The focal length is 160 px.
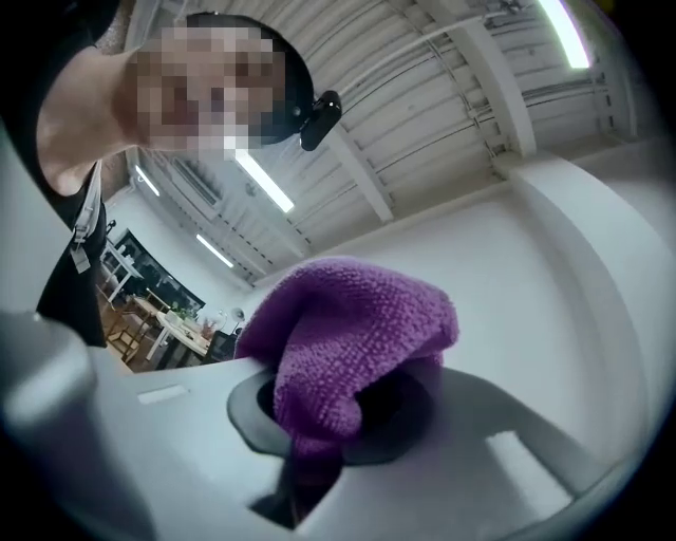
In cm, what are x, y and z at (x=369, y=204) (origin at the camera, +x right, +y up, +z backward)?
(42.6, 80.7, -201.0)

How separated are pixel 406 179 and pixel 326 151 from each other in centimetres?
96.7

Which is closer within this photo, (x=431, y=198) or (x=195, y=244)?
(x=431, y=198)

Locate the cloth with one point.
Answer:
(349, 339)

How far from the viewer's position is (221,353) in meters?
0.978

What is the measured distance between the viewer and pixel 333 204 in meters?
2.180

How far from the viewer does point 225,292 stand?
4043mm

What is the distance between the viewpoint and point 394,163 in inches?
59.64

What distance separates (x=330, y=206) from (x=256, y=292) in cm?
297.7

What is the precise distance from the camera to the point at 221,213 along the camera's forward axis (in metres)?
3.121

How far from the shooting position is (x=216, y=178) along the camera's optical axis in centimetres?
236.5

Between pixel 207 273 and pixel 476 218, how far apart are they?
219.93 inches

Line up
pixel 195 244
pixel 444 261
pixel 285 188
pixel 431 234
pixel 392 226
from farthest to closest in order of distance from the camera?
pixel 195 244
pixel 285 188
pixel 392 226
pixel 431 234
pixel 444 261

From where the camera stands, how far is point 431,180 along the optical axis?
1.497 m

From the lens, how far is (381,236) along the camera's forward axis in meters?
1.852

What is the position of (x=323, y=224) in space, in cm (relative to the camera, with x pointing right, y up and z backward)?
(-20.9, 66.1, -251.3)

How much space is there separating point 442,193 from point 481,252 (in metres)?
0.827

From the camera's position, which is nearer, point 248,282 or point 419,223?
point 419,223
